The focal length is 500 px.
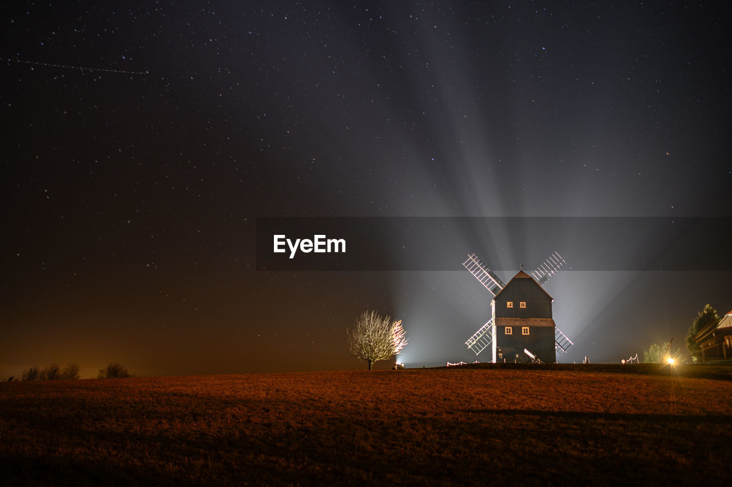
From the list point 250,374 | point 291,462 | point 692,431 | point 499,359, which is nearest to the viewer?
point 291,462

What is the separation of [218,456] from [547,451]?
902 centimetres

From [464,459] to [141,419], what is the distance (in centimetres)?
1204

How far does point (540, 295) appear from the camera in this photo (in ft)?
173

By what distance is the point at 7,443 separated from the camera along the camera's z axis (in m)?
14.6

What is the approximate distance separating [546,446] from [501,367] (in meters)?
27.6

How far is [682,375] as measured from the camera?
33.0m

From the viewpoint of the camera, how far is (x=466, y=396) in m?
24.1

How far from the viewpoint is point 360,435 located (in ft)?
51.2

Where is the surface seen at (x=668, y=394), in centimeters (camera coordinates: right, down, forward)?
(1470, 733, 2420)

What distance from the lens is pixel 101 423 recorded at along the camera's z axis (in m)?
17.5

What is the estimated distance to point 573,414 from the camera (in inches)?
742

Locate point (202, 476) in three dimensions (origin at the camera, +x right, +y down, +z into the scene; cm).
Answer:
(-391, 556, 1187)

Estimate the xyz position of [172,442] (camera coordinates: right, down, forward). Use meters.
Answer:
(-5.81, 5.98, 14.98)

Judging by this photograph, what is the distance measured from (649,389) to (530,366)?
48.9 feet

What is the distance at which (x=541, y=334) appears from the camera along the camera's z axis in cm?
5100

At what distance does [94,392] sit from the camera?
26125 millimetres

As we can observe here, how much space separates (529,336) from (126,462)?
44.8m

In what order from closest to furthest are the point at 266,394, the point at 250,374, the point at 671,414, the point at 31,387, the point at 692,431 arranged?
the point at 692,431 → the point at 671,414 → the point at 266,394 → the point at 31,387 → the point at 250,374

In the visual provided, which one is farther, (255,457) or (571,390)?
(571,390)

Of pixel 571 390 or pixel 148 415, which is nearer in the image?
pixel 148 415

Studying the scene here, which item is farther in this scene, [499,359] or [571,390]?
[499,359]

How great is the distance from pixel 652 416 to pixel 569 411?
285 centimetres
